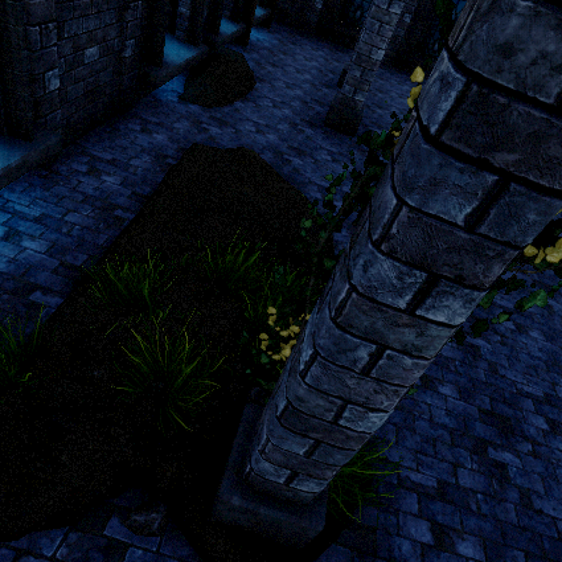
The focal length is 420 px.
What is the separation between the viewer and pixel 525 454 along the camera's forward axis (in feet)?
13.7

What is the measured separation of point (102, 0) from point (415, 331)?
19.1ft

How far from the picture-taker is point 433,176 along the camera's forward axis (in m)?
1.22

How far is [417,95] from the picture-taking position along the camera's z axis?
5.43 feet

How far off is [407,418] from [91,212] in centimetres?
407

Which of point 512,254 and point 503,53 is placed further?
point 512,254

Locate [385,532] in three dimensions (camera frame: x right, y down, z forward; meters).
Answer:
(0.81, 1.91, 3.27)

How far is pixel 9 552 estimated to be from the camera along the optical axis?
260cm

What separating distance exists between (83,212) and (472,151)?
4643 millimetres

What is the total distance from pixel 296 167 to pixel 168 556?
582 centimetres

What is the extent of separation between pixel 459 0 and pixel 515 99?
16390mm

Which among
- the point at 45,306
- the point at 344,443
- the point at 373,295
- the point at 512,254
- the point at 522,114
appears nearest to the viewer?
the point at 522,114

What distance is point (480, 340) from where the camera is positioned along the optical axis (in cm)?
524

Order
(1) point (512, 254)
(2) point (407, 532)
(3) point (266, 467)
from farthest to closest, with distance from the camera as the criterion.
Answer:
(2) point (407, 532)
(3) point (266, 467)
(1) point (512, 254)

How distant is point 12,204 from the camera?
15.2 ft

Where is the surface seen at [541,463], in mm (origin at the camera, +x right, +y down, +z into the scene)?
(2582, 1795, 4143)

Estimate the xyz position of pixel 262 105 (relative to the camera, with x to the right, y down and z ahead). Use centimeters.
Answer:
(-36, -368, 873)

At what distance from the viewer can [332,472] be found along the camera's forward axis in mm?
2409

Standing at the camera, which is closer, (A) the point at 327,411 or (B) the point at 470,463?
(A) the point at 327,411

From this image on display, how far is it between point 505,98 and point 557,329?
602 centimetres

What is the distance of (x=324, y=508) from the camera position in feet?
9.12

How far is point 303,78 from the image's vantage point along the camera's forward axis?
35.7 ft

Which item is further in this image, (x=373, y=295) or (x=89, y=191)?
(x=89, y=191)
